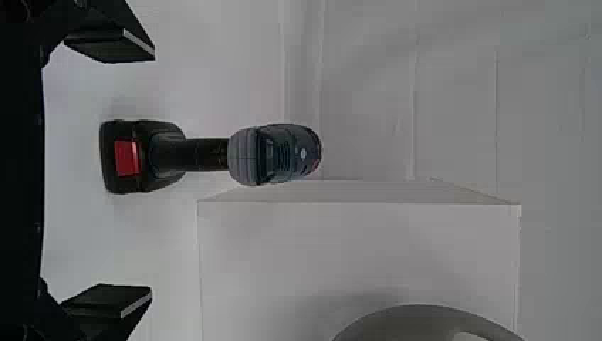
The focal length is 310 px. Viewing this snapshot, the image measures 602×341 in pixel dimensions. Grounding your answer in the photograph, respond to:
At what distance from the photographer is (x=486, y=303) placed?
368 mm

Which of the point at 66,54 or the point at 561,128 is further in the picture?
the point at 561,128

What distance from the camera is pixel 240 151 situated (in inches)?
8.48

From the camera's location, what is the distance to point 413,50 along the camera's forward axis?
914 mm

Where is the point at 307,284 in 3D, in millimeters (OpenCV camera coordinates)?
(9, 147, 401)

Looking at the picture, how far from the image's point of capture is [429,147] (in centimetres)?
92.0

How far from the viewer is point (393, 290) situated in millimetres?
384

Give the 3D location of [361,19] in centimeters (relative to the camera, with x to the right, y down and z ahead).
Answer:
(18.6, -46.8, 93.0)

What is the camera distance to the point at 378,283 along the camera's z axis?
0.387m

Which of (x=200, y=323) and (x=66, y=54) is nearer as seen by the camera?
(x=66, y=54)

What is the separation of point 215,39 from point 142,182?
319 mm

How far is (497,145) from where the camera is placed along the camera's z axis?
89.4cm

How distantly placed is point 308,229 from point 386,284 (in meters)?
0.120

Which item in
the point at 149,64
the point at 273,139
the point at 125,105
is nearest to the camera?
the point at 273,139

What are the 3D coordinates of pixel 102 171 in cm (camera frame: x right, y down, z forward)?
(-16.8, -0.1, 26.0)

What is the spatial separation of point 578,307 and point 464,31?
2.831 ft

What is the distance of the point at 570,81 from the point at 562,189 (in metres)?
0.307

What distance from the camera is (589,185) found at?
34.08 inches

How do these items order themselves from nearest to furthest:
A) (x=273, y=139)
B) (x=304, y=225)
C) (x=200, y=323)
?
(x=273, y=139), (x=304, y=225), (x=200, y=323)

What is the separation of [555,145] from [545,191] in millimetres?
133

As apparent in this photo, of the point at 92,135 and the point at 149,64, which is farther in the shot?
the point at 149,64

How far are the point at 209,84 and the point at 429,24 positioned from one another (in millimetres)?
747

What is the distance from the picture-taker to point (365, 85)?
3.073 feet
